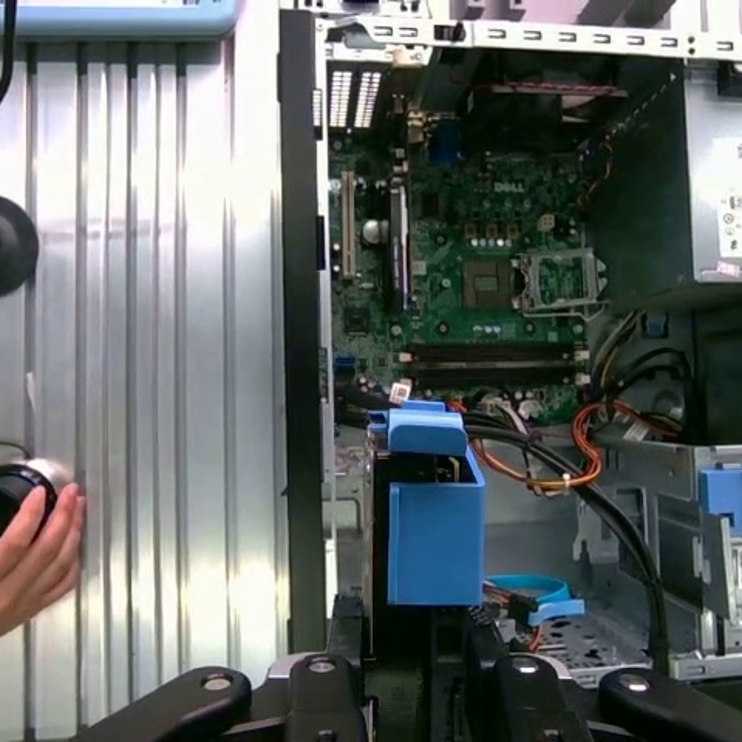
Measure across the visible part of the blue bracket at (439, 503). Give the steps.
Physical span ≈ 2.0 cm
Opposite edges: (390, 508), (484, 499)
Span in pixels = √((484 − 390)² + (508 − 499)²) = 94 px
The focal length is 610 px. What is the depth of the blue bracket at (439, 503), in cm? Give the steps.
Depth = focal length × physical span ÷ span in pixels = 610 × 2.0 ÷ 94 = 13.0 cm
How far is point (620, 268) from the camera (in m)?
0.479
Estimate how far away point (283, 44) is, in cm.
35.0
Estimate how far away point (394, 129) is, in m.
0.493
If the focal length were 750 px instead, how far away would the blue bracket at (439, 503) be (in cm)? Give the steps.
Depth = focal length × physical span ÷ span in pixels = 750 × 2.0 ÷ 94 = 16.0 cm
